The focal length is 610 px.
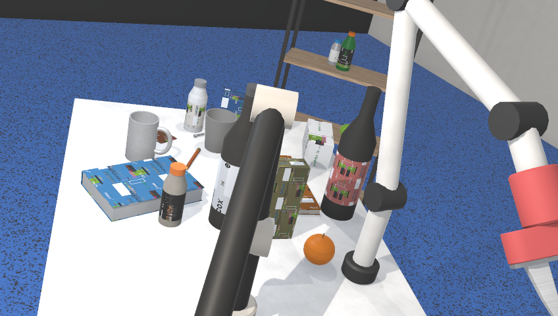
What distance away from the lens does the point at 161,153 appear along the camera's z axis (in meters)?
1.376

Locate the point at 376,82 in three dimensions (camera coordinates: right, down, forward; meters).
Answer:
(0.416, -0.321, 2.589)

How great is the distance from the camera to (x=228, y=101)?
159.9 centimetres

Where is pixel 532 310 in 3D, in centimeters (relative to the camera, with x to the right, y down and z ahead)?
(101.9, 61.2, 244.3)

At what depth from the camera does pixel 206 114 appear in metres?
1.454

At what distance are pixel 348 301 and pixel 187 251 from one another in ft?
1.018

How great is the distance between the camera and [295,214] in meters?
1.207

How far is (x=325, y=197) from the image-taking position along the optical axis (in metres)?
1.340

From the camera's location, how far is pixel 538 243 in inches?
30.35

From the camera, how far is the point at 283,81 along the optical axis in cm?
284.2

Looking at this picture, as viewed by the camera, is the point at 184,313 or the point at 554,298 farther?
the point at 184,313

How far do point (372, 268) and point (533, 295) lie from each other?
1687mm

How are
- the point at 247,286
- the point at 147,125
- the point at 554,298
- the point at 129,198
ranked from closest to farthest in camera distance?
the point at 554,298, the point at 247,286, the point at 129,198, the point at 147,125

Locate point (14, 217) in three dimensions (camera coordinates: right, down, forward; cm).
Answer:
(-98.3, 22.1, 225.5)

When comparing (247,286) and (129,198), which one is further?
(129,198)

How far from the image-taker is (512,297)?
2492 millimetres

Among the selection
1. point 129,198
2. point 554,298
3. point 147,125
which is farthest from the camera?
point 147,125

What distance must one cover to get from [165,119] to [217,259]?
0.846 meters

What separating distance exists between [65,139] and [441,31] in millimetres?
2261

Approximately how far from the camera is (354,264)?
114.8 centimetres

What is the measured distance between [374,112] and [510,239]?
0.514 m

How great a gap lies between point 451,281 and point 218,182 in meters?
1.620

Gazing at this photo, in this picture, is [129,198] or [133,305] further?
[129,198]
